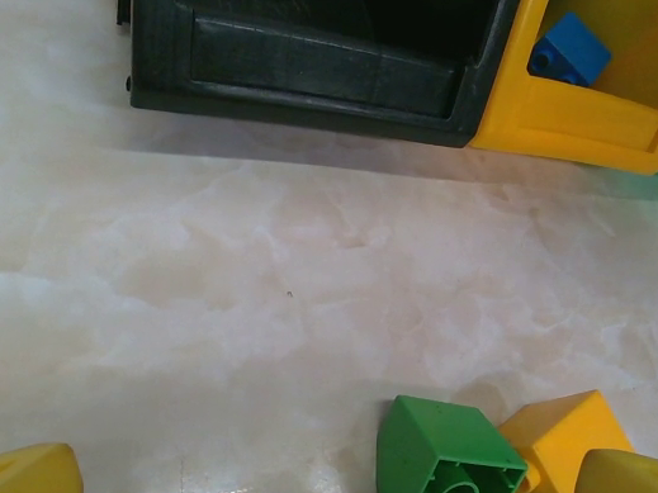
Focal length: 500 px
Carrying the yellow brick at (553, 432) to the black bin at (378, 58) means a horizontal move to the left in the frame.
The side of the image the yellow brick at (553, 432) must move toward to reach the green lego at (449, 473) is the left.
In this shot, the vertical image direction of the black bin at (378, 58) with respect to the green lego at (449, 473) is up.
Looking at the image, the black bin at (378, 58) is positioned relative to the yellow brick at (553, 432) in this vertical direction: up.
